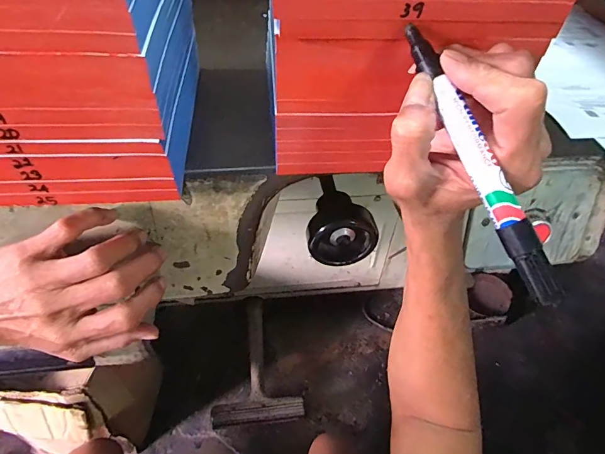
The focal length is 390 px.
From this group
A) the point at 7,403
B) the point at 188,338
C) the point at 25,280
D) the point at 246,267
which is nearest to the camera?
the point at 25,280

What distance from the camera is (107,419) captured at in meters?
0.801

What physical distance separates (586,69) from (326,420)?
36.55 inches

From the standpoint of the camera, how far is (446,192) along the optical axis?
8.79 inches

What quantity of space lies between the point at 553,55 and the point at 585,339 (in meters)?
1.183

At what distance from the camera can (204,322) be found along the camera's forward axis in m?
1.079

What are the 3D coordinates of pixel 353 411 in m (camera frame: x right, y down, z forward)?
(0.135, 0.486, 1.021)

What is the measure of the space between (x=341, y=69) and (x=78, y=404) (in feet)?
2.470

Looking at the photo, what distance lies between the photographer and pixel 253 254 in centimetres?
34.6

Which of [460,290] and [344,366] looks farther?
[344,366]

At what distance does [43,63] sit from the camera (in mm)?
198

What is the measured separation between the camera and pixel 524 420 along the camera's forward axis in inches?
40.39

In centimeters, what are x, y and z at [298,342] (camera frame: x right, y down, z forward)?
(-1.2, 33.8, 113.7)

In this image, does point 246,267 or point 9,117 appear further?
point 246,267

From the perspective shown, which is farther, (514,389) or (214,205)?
(514,389)

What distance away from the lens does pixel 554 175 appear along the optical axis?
0.337m

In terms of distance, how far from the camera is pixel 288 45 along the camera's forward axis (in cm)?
22.1

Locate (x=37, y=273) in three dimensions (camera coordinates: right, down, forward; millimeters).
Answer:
(-176, 31, 257)

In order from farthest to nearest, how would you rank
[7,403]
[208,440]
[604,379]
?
[604,379] → [208,440] → [7,403]

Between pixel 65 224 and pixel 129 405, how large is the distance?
0.741 meters

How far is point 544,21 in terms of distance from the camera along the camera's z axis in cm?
22.2

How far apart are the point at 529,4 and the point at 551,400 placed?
45.99 inches

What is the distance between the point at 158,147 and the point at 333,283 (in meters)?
0.922
